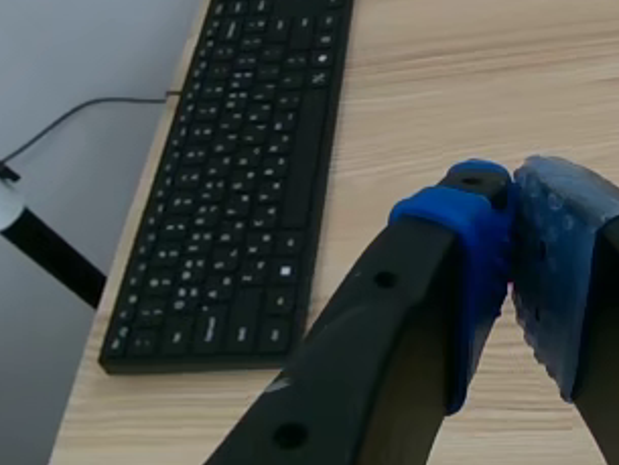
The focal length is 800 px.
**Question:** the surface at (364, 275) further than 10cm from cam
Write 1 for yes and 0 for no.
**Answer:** 0

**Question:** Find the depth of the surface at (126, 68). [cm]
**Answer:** 71.7cm

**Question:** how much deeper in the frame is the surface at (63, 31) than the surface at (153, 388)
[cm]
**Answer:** 20.4cm

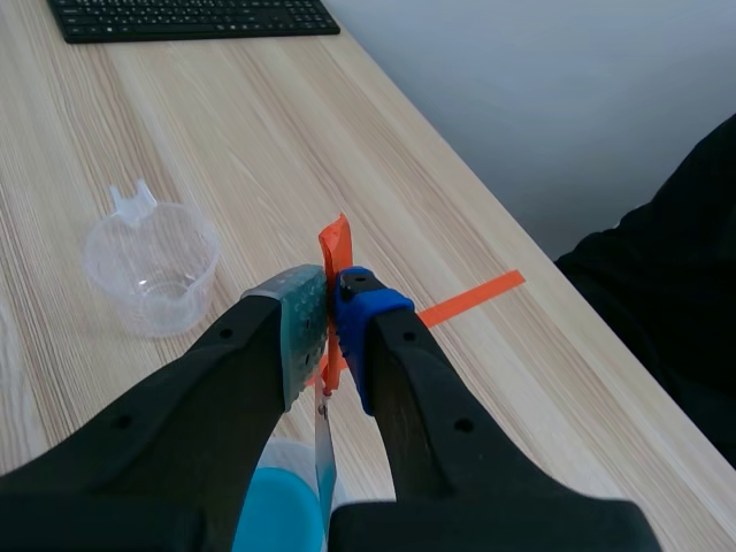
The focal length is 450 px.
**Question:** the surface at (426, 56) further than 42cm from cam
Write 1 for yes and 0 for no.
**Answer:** 1

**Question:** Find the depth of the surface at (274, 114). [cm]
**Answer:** 59.9cm

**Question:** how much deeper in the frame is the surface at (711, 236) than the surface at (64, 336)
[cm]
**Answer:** 30.5cm

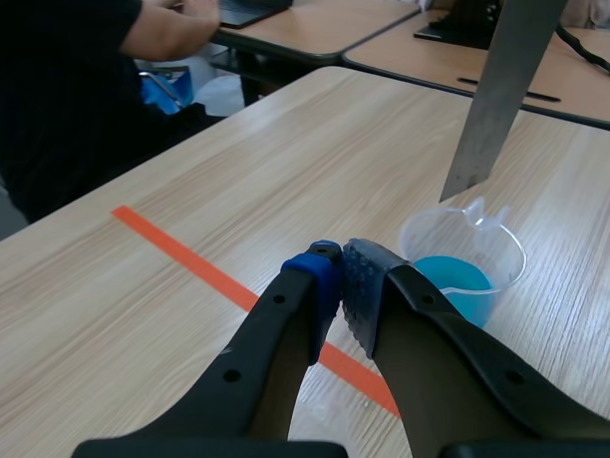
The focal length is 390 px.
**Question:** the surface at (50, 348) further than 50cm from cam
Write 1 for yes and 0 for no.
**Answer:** 0

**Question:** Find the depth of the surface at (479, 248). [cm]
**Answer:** 33.8cm

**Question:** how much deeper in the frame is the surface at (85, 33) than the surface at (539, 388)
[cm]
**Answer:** 63.0cm

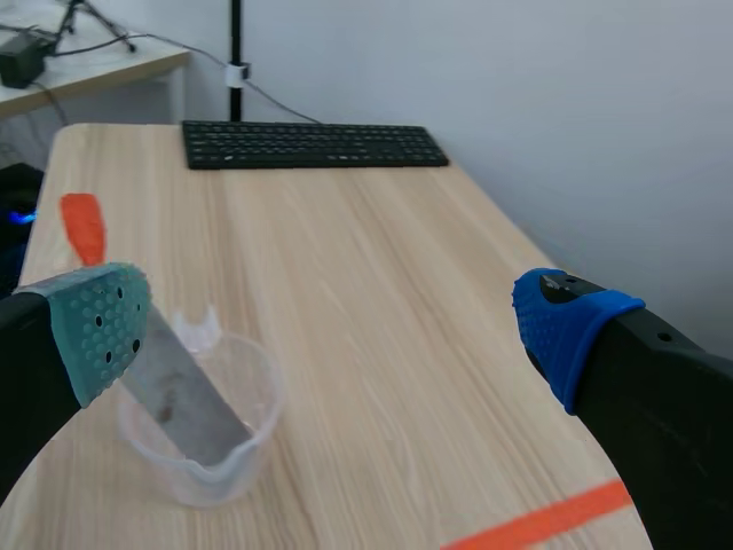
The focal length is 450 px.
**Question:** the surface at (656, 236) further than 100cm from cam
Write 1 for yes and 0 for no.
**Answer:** 0

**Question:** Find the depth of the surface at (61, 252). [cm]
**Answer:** 44.1cm

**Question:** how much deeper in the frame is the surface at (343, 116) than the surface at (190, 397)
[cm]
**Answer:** 61.5cm

